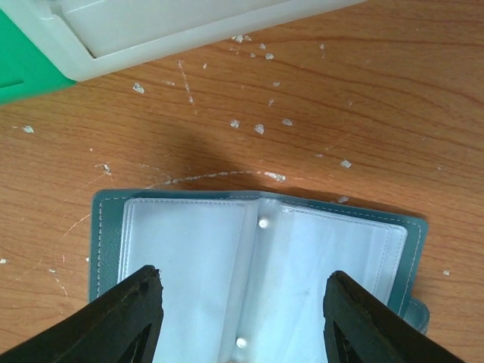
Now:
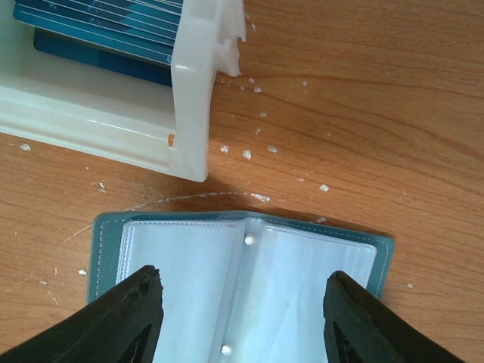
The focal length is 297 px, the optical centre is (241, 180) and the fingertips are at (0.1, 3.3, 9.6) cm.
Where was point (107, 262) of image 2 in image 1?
[108, 243]
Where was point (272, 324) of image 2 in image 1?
[290, 314]
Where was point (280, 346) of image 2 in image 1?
[299, 339]
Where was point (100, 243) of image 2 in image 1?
[99, 222]
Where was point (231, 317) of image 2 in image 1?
[245, 307]
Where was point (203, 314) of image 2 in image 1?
[213, 303]
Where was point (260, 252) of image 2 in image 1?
[276, 236]
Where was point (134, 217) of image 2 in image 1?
[136, 195]
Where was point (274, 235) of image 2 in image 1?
[291, 216]
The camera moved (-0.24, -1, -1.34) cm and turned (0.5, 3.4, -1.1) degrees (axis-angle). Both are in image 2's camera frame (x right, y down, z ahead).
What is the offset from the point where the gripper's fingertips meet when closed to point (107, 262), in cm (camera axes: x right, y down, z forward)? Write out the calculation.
Match in image 1: (108, 243)
Lens distortion: small
Corrected for the turn = (108, 243) rotated by (-0.5, -3.4, 1.1) degrees = (85, 245)
Disparity in x = 85 - 107 = -22 px
Pixels from centre = 85 - 241 = -156 px
Depth = (focal length * move right - pixels from centre * move ahead) / disparity = (297 * (-0.24) - (-156) * (-1.34)) / (-22) = (-71.28 - 209.04) / (-22) = -280.32 / (-22) = 12.7 cm
Right of the camera = (x - centre x) * depth / focal length = (107 - 241) * 12.7 / 297 = -5.7 cm
Down from the camera = (y - centre y) * depth / focal length = (262 - 180) * 12.7 / 297 = 3.5 cm
From the fingertips = (right, down, depth) - fingertips = (-5.7, 3.5, 12.7) - (0.1, 3.3, 9.6) = (-5.8, 0.2, 3.1) cm
Would the fingertips close on that exact spot? no
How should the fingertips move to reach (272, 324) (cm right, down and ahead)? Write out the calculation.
Match in image 1: (290, 314)
Lens distortion: small
Corrected for the turn = (290, 314) rotated by (-0.5, -3.4, 1.1) degrees = (270, 317)
Disparity in y = 317 - 324 = -7 px, too small to triangulate
Depth by eye ~ 16.4 cm
Right of the camera = (x - centre x) * depth / focal length = (272 - 241) * 16.4 / 297 = 1.7 cm
Down from the camera = (y - centre y) * depth / focal length = (324 - 180) * 16.4 / 297 = 8.0 cm
From the fingertips = (right, down, depth) - fingertips = (1.7, 8.0, 16.4) - (0.1, 3.3, 9.6) = (1.6, 4.7, 6.8) cm
Would the fingertips close on that exact spot? no
